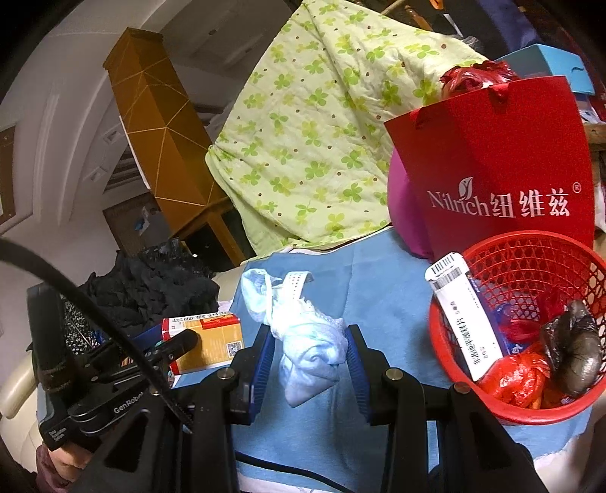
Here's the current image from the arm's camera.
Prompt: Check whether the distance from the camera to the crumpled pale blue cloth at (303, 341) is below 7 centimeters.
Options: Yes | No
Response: No

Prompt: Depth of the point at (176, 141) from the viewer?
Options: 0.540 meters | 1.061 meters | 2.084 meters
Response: 1.061 meters

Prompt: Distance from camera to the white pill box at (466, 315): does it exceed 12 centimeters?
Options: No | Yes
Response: Yes

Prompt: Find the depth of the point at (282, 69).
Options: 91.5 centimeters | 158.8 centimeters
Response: 91.5 centimeters

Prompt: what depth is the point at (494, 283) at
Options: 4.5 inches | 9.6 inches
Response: 9.6 inches

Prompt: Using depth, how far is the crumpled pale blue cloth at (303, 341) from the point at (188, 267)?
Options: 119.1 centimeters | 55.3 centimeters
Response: 119.1 centimeters

